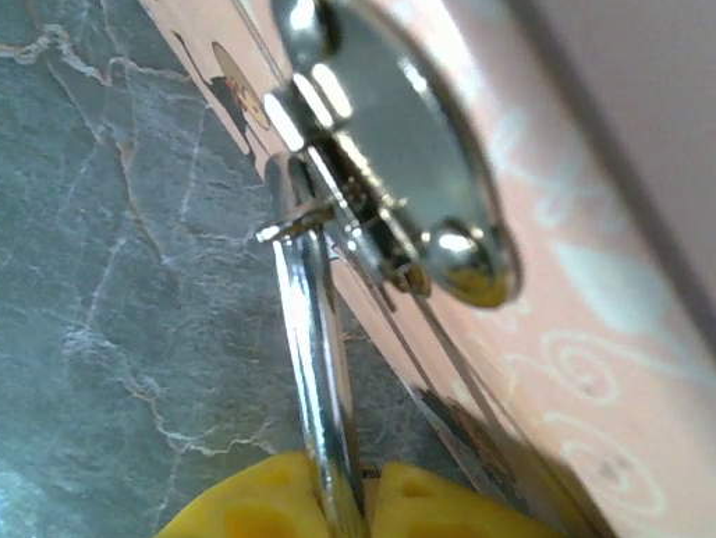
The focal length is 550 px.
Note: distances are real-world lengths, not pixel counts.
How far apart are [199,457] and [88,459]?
0.02 meters

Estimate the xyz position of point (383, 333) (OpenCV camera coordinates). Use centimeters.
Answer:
(0.5, 1.2, 9.7)

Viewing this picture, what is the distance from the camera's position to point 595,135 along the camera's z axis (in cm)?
3.5

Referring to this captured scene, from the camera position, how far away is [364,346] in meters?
0.11

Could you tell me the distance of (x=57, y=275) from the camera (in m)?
0.10

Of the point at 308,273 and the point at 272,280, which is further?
the point at 272,280

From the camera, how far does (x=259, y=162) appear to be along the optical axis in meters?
0.10

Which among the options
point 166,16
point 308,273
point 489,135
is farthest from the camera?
point 166,16

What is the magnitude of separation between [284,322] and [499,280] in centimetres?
6.6

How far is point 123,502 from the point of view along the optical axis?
0.320 ft

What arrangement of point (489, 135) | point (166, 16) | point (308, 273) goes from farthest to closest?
point (166, 16), point (308, 273), point (489, 135)

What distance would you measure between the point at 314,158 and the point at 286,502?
0.154 ft

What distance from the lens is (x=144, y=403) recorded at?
99 mm

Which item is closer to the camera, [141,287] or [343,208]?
[343,208]

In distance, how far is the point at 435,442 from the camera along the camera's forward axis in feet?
0.36

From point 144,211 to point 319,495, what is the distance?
0.06 meters

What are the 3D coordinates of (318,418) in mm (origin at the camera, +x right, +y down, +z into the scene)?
(-5, 19, 67)

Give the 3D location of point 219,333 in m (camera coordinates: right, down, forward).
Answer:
(-0.026, 0.012, 0.103)

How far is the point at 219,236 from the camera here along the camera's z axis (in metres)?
0.10

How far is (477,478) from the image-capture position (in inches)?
4.10

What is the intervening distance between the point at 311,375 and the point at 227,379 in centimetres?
4.2

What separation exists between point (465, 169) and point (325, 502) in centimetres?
4.8
